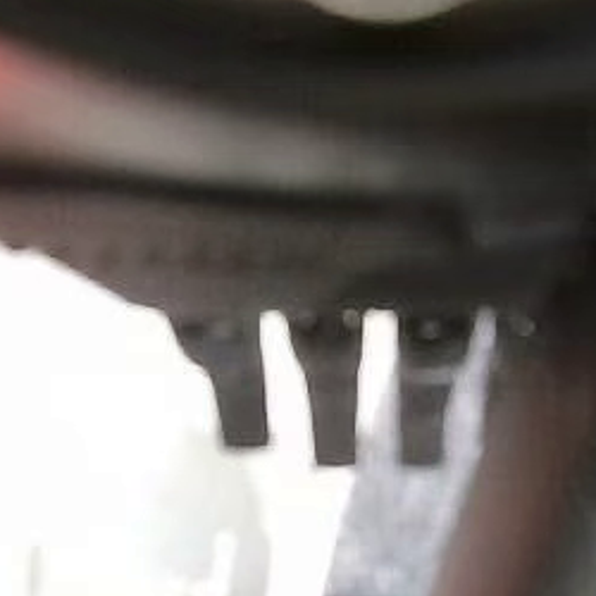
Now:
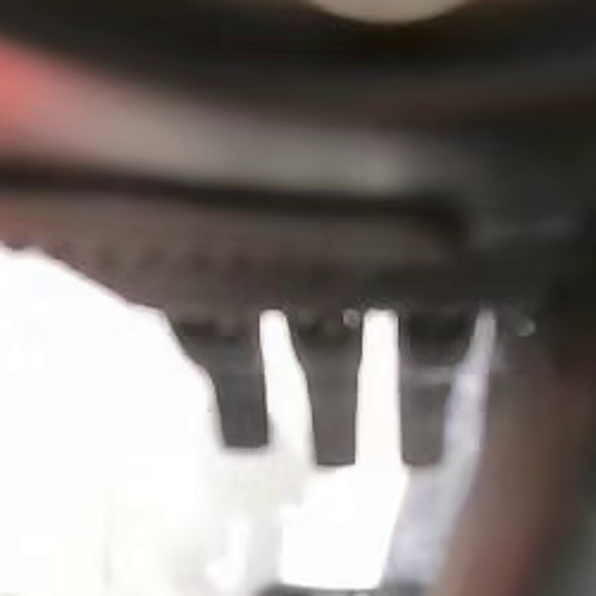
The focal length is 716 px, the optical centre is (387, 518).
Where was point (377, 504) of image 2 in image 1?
[319, 519]
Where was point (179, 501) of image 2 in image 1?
[110, 519]
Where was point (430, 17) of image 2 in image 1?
on the gripper
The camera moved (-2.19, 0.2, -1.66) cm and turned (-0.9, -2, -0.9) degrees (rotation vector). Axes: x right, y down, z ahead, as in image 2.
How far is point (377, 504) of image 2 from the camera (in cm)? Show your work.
Match in image 1: (319, 519)
Lens distortion: small
Corrected for the turn = (319, 519) rotated by (0.9, 2, 0.9) degrees = (344, 507)
Parallax in x = 344 - 377 = -33 px
Pixels from centre = 344 - 387 = -43 px
Depth = (focal length × move right - pixels from centre × move ahead) / parallax = (716 × (-2.19) - (-43) × (-1.66)) / (-33) = (-1568.04 - 71.38) / (-33) = -1639.42 / (-33) = 49.7 cm
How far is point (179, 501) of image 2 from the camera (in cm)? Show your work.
Match in image 1: (110, 519)
Lens distortion: small
Corrected for the turn = (110, 519) rotated by (0.9, 2, 0.9) degrees = (138, 504)
Parallax in x = 138 - 179 = -41 px
Pixels from centre = 138 - 387 = -249 px
Depth = (focal length × move right - pixels from centre × move ahead) / parallax = (716 × (-2.19) - (-249) × (-1.66)) / (-41) = (-1568.04 - 413.34) / (-41) = -1981.38 / (-41) = 48.3 cm
